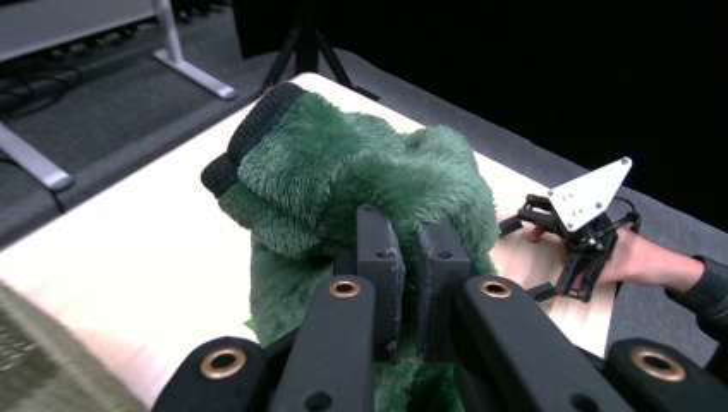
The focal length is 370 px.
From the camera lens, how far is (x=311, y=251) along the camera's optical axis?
0.117 m

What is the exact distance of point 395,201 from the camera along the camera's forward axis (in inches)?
3.80

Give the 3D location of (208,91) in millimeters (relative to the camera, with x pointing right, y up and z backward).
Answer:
(-724, 532, -1726)

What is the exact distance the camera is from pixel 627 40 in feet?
3.660

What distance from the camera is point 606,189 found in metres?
0.370

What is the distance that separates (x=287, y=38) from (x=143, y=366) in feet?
5.169

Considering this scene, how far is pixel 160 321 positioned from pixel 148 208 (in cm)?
15.6

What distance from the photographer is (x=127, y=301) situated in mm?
382

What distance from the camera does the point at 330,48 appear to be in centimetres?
166.1

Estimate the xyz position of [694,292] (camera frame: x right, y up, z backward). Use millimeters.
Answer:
(369, -97, -413)

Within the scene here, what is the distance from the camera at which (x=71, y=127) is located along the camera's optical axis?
1460 millimetres

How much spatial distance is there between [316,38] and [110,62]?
1.012 meters

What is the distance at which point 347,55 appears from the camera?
6.540 ft

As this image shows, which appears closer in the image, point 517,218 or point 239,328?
point 239,328

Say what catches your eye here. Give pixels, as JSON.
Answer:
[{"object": "dark knitted cuff", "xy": [244, 136]}]

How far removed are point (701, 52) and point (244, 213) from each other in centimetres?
141.6

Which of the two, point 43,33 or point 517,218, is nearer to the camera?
point 517,218

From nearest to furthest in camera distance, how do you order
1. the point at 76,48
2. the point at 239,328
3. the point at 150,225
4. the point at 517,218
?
the point at 239,328 < the point at 150,225 < the point at 517,218 < the point at 76,48
